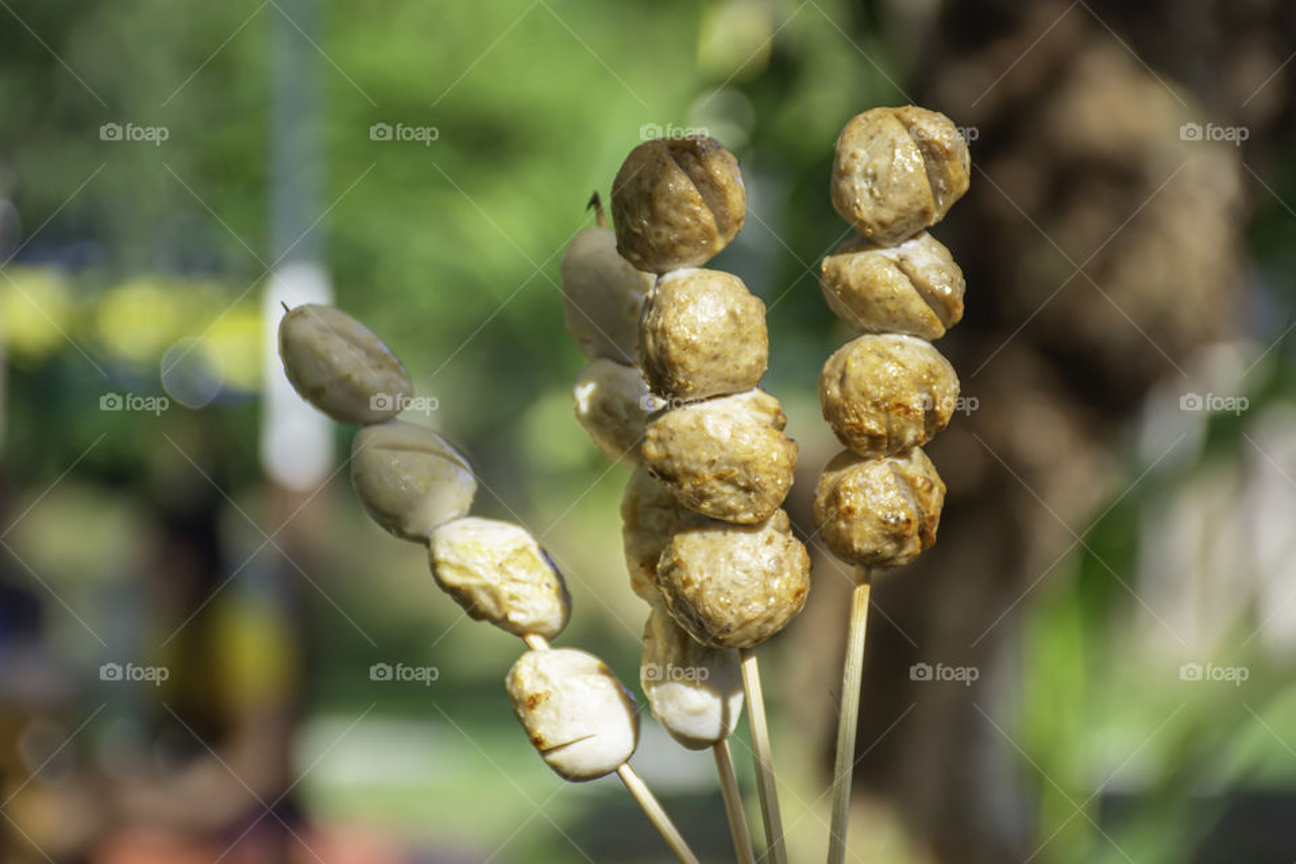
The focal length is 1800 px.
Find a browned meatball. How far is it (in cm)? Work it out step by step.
Position in the image: (724, 455)
Opposite edges: (644, 442), (795, 469)
Size in the image = sqrt((795 - 644)^2 + (469 - 442)^2) = 153 px
Real size ≈ 3.1 cm
Distance = focal length * real size / size in the image = 1800 * 3.1 / 153 = 36.5 cm
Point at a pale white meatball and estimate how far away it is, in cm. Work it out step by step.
Position in the image: (689, 683)
Opposite edges: (650, 614), (722, 740)
Size in the image = sqrt((722 - 650)^2 + (740 - 614)^2) = 145 px
Real size ≈ 3.0 cm
Distance = focal length * real size / size in the image = 1800 * 3.0 / 145 = 37.2 cm
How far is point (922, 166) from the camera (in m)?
0.36
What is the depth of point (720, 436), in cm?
35.4
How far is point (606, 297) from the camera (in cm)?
39.0
